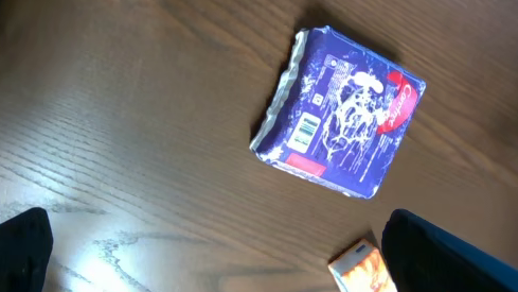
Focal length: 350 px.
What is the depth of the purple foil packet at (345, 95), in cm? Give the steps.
Actual span ≈ 12.5 cm
Edge pixels: (308, 179), (366, 49)
Span in the image = √((366 - 308)² + (179 - 49)²) = 142 px
Depth = focal length · actual span / span in the image = 350 · 12.5 / 142 = 30.8 cm
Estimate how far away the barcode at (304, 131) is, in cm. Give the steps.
Actual span ≈ 3.4 cm
Edge pixels: (295, 150), (312, 115)
Span in the image = √((312 - 295)² + (150 - 115)²) = 39 px
Depth = focal length · actual span / span in the image = 350 · 3.4 / 39 = 30.5 cm
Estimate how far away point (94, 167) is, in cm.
31.3
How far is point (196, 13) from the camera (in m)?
0.32
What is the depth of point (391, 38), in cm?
36.8
